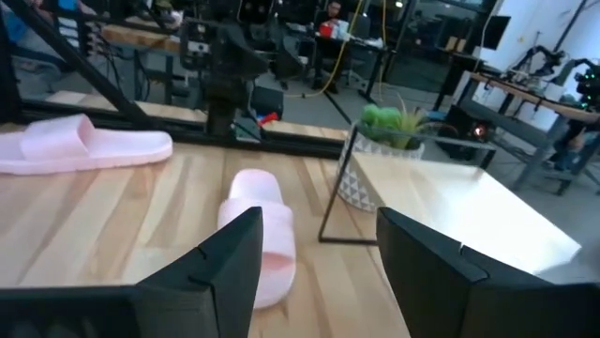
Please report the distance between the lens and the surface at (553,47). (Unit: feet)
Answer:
~11.6 feet
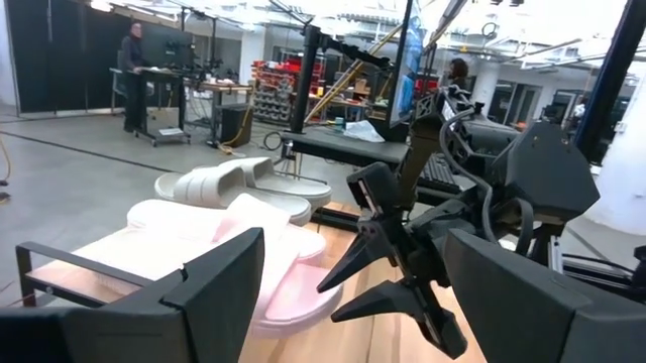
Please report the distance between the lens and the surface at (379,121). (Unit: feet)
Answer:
~4.2 feet
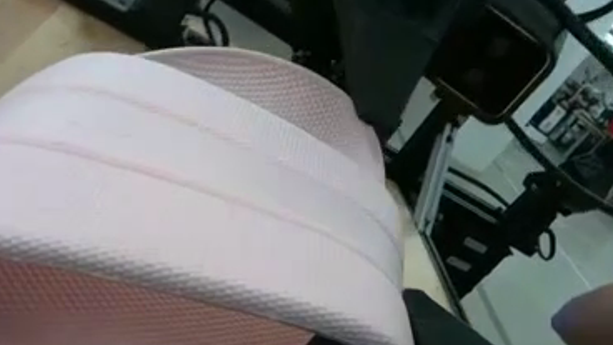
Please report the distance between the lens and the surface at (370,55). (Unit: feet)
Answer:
~0.6 feet
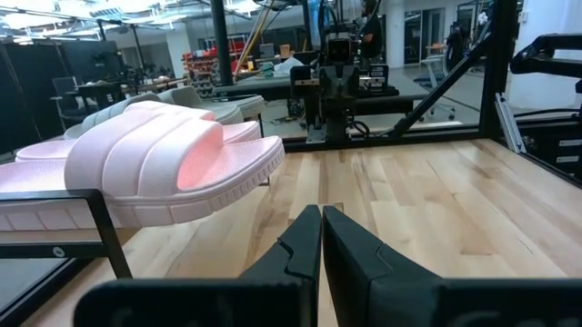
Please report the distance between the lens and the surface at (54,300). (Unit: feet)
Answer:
~1.1 feet
